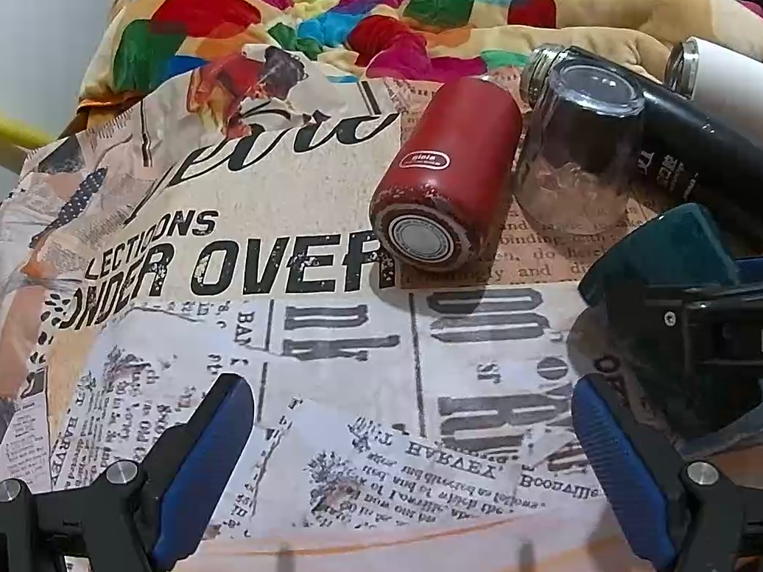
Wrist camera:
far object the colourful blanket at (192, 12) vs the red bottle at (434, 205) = colourful blanket
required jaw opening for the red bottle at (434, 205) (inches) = 2.1
